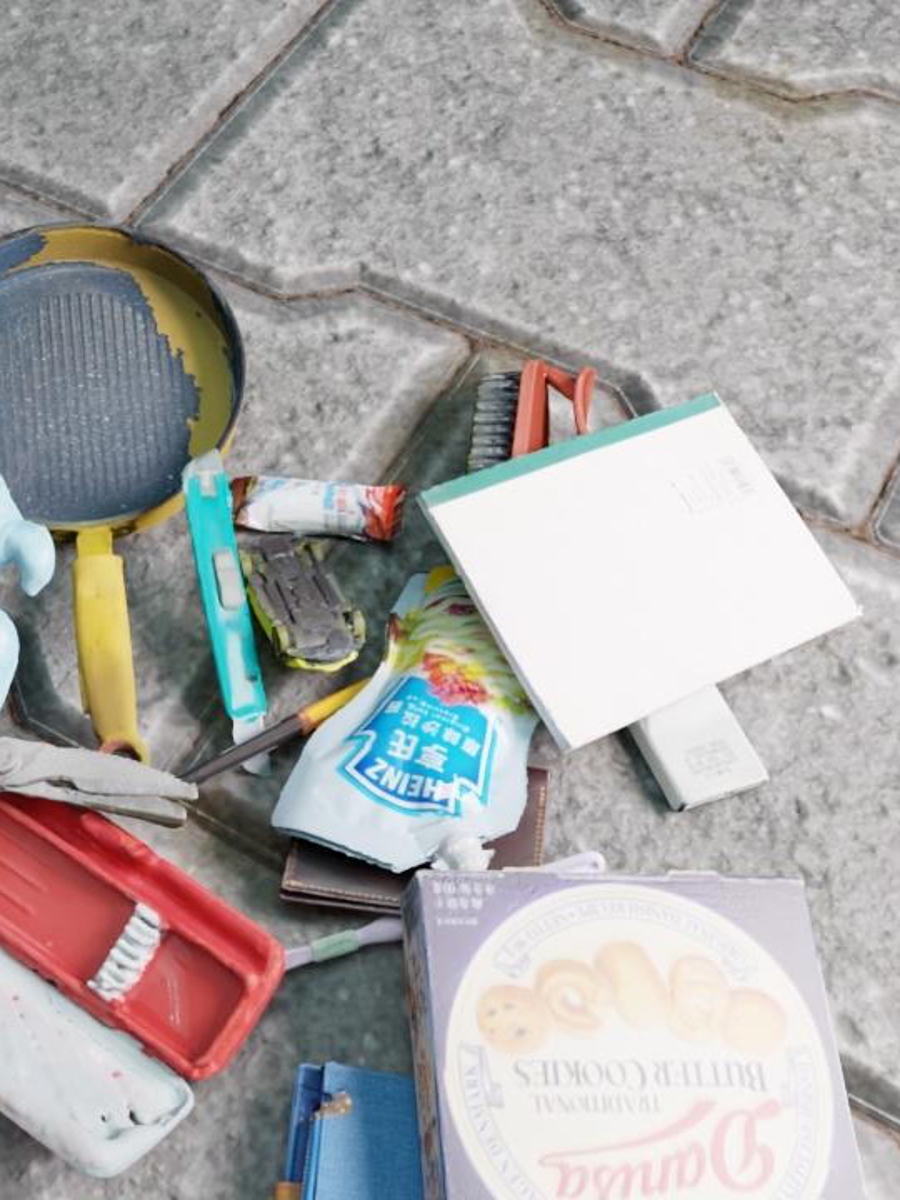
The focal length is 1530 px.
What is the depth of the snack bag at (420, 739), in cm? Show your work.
Edge pixels: (452, 566), (281, 832)
Physical span across the view ≈ 15.7 cm
Span in the image = √((452 − 281)² + (832 − 566)²) = 316 px
Depth = focal length × physical span / span in the image = 1530 × 15.7 / 316 = 76.0 cm
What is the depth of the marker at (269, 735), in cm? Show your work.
Edge pixels: (182, 780), (369, 681)
Physical span across the view ≈ 10.8 cm
Span in the image = √((369 − 182)² + (780 − 681)²) = 212 px
Depth = focal length × physical span / span in the image = 1530 × 10.8 / 212 = 77.9 cm
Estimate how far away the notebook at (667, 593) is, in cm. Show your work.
Edge pixels: (490, 630), (785, 492)
Physical span across the view ≈ 16.9 cm
Span in the image = √((785 − 490)² + (630 − 492)²) = 326 px
Depth = focal length × physical span / span in the image = 1530 × 16.9 / 326 = 79.3 cm
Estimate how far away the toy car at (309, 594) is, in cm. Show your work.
Edge pixels: (249, 533), (334, 672)
Physical span across the view ≈ 8.7 cm
Span in the image = √((334 − 249)² + (672 − 533)²) = 163 px
Depth = focal length × physical span / span in the image = 1530 × 8.7 / 163 = 81.7 cm
